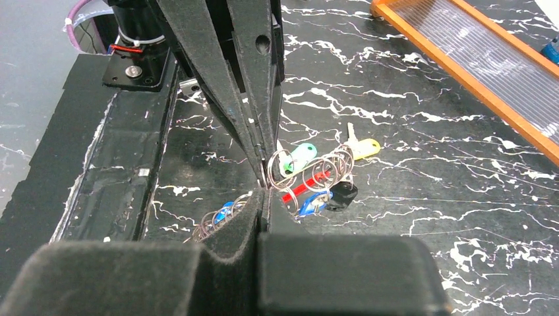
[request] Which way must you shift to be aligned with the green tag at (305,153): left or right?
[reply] Right, I think.
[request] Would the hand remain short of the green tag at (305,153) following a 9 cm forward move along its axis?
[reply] yes
